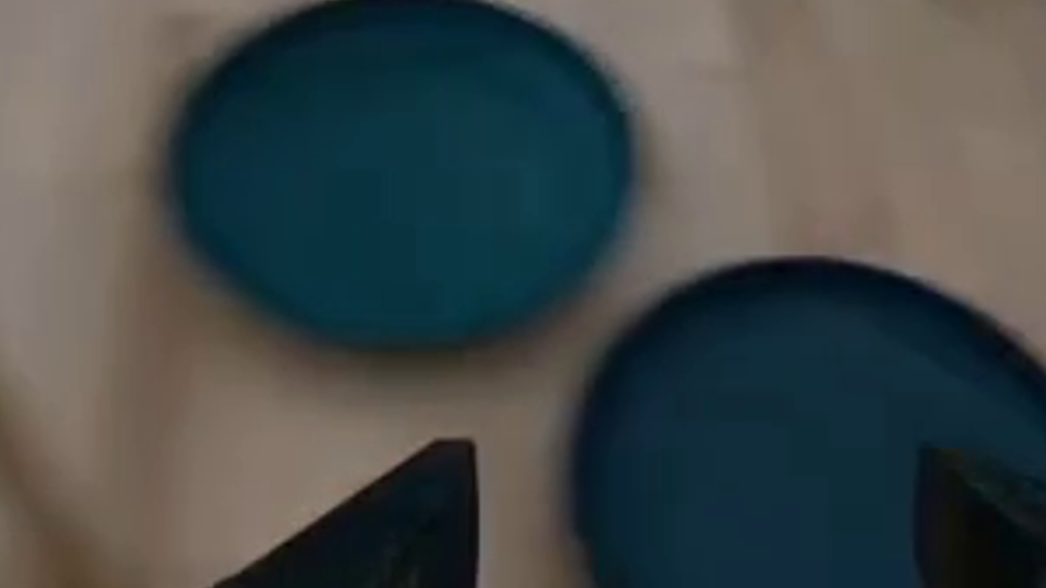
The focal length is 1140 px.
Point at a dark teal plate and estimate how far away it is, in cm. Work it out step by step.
Location: (400, 141)
Edge pixels: (169, 169), (631, 169)
Apparent span = 631 - 169 = 462 px
Real span ≈ 18.7 cm
Depth = focal length × real span / apparent span = 1140 × 18.7 / 462 = 46.1 cm
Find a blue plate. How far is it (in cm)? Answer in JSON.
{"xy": [802, 365], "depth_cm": 43.9}
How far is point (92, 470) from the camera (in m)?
0.396
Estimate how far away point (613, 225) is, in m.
0.459
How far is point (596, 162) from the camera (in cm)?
48.9
